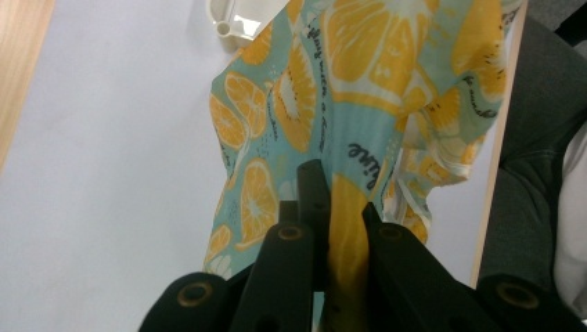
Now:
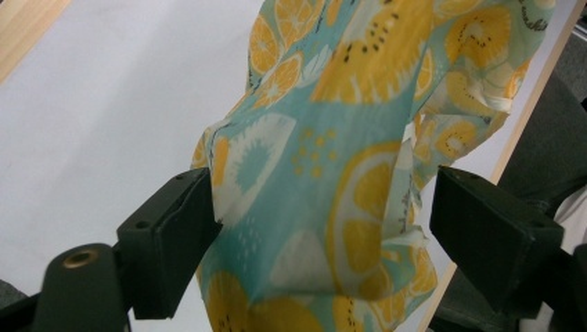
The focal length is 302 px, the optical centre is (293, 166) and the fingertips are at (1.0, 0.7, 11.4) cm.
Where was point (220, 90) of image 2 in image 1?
[198, 165]
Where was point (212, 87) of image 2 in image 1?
[189, 165]
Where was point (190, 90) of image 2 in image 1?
[168, 175]
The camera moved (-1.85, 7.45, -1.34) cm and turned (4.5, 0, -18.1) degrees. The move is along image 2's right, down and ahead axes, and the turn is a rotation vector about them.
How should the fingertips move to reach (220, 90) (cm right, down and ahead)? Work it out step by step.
Match in image 1: (198, 165)
Lens distortion: small
Corrected for the turn = (198, 165) rotated by (-4.5, 0, 18.1) degrees = (199, 159)
Parallax in y = 159 - 90 = 69 px
Pixels from centre = 159 - 166 = -7 px
Depth = (focal length · move down - pixels from centre · move ahead) / parallax = (302 · 7.45 - (-7) · (-1.34)) / 69 = (2249.9 - 9.38) / 69 = 2240.52 / 69 = 32.5 cm
Right of the camera = (x - centre x) · depth / focal length = (220 - 293) · 32.5 / 302 = -7.9 cm
Down from the camera = (y - centre y) · depth / focal length = (90 - 166) · 32.5 / 302 = -8.2 cm
From the fingertips = (right, down, depth) - fingertips = (-7.9, -8.2, 32.5) - (1.0, 0.7, 11.4) = (-8.9, -8.9, 21.1) cm
Is that point where the fingertips would close? no
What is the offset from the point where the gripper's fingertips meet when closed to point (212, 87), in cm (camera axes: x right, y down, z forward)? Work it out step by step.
Match in image 1: (189, 165)
Lens distortion: small
Corrected for the turn = (189, 165) rotated by (-4.5, 0, 18.1) degrees = (191, 156)
Parallax in y = 156 - 87 = 69 px
Pixels from centre = 156 - 166 = -10 px
Depth = (focal length · move down - pixels from centre · move ahead) / parallax = (302 · 7.45 - (-10) · (-1.34)) / 69 = (2249.9 - 13.4) / 69 = 2236.5 / 69 = 32.4 cm
Right of the camera = (x - centre x) · depth / focal length = (212 - 293) · 32.4 / 302 = -8.7 cm
Down from the camera = (y - centre y) · depth / focal length = (87 - 166) · 32.4 / 302 = -8.5 cm
From the fingertips = (right, down, depth) - fingertips = (-8.7, -8.5, 32.4) - (1.0, 0.7, 11.4) = (-9.7, -9.2, 21.0) cm
Is that point where the fingertips would close? no
